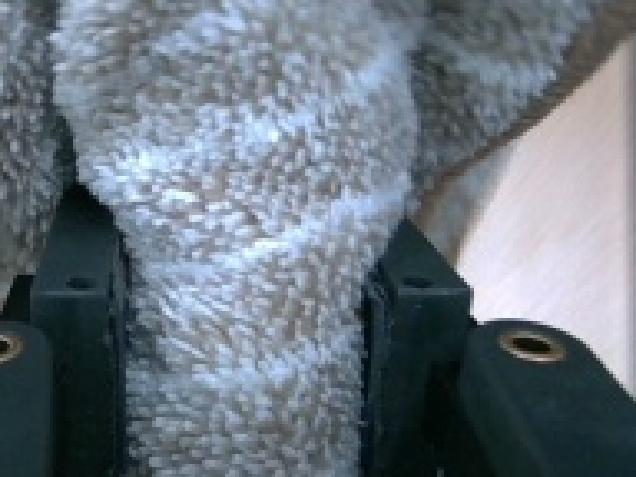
Estimate depth: the point at [173, 34]. Round it. -> 8 cm
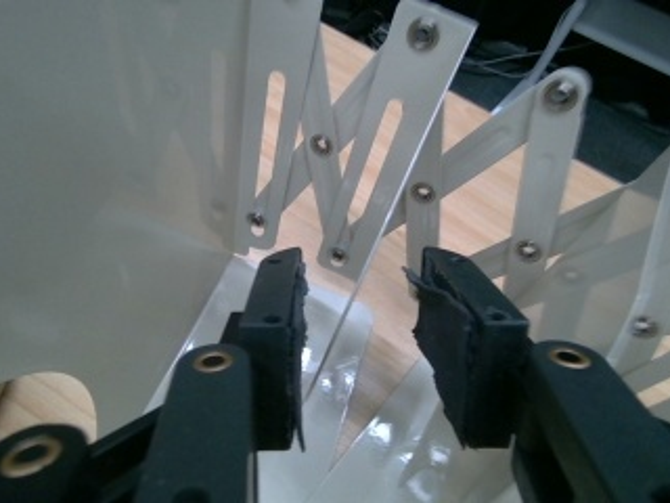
Estimate depth: the point at [369, 372]. Round it. -> 23 cm
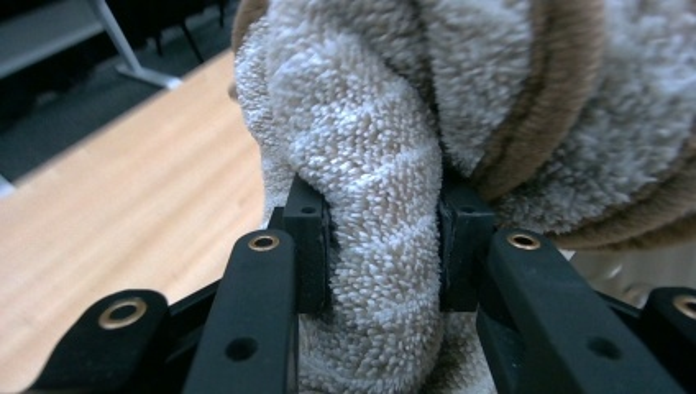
Estimate depth: the point at [82, 36]. Round it. -> 162 cm
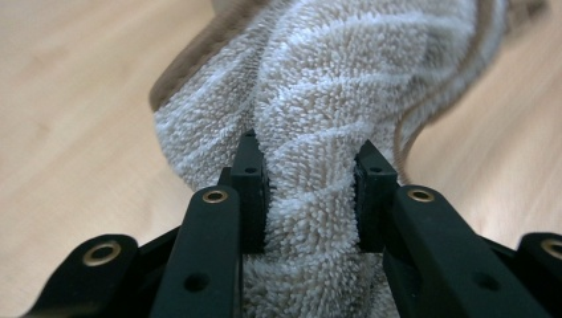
Estimate depth: the point at [355, 294]. Round it. -> 9 cm
